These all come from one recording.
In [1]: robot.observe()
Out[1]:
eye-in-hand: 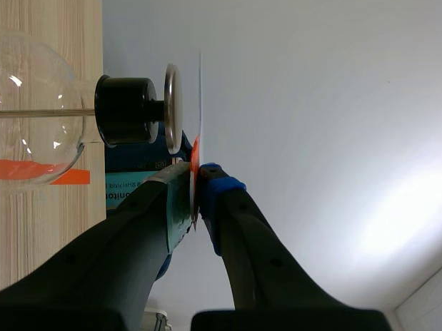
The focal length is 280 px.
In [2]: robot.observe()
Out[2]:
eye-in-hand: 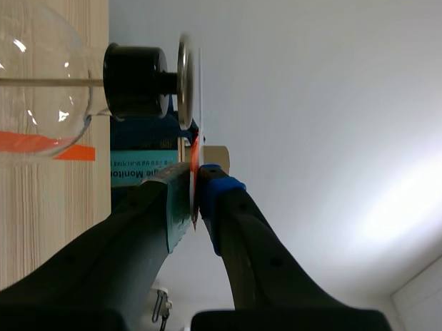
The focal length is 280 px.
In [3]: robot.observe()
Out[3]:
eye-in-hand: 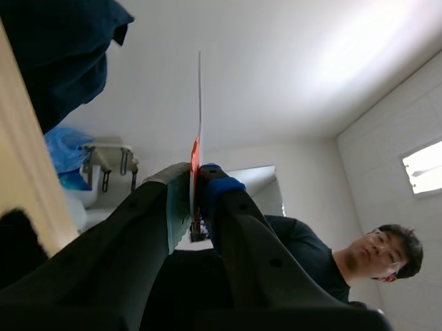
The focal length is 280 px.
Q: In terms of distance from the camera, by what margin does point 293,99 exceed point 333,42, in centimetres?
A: approx. 50.0 cm
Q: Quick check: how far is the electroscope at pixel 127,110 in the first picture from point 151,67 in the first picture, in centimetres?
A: approx. 76.4 cm
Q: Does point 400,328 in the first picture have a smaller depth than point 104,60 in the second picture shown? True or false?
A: false
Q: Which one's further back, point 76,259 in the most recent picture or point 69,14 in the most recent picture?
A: point 69,14 in the most recent picture
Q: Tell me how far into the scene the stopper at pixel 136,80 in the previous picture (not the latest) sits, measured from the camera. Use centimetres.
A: approx. 12.9 cm
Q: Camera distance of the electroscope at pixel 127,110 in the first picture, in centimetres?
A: approx. 13.7 cm
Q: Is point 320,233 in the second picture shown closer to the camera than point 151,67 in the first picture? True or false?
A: false
